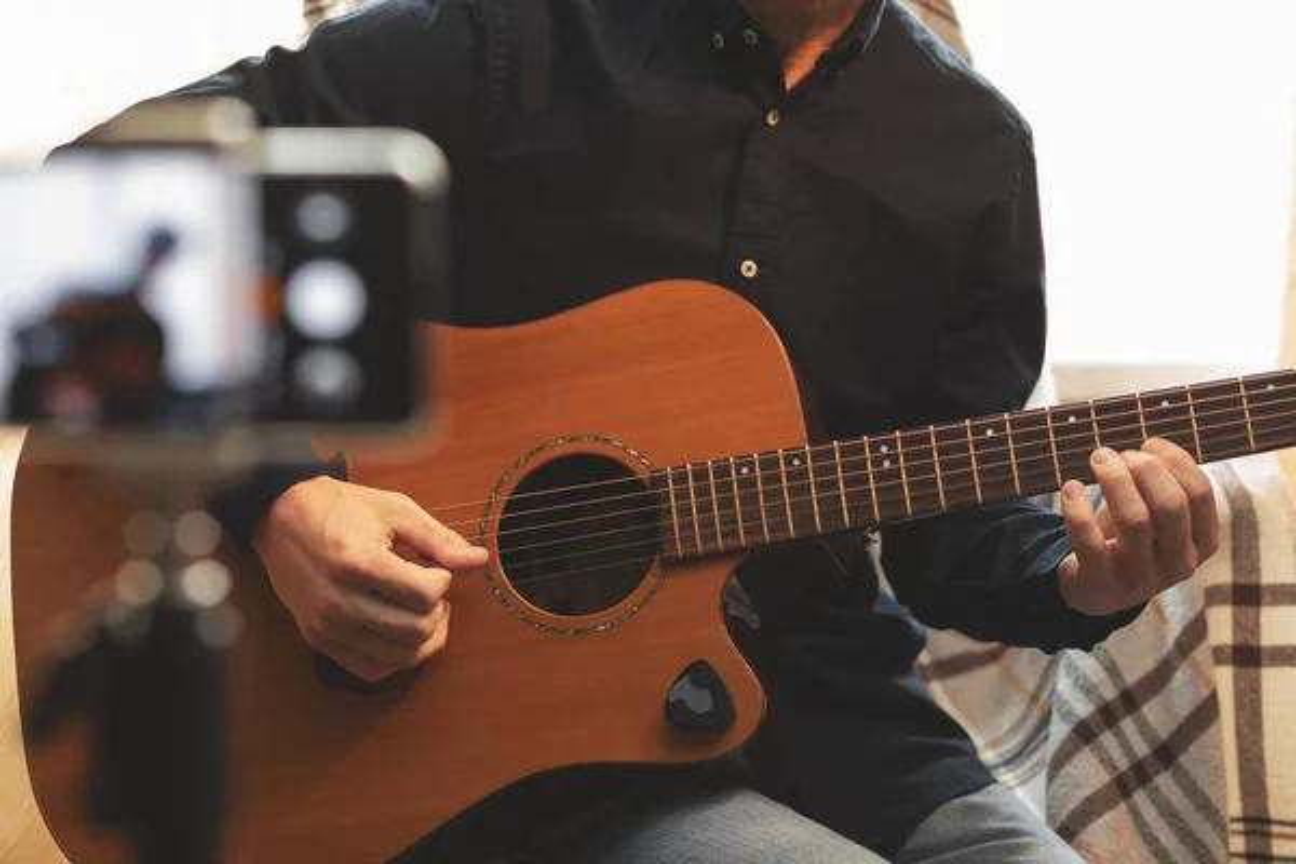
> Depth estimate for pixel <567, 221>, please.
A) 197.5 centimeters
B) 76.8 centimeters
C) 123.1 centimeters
C
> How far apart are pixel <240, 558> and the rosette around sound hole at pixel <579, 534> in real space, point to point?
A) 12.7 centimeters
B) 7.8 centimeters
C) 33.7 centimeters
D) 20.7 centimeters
D
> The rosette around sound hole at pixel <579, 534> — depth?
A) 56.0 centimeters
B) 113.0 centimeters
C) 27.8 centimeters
B
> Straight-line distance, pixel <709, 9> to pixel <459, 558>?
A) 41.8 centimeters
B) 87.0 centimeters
A
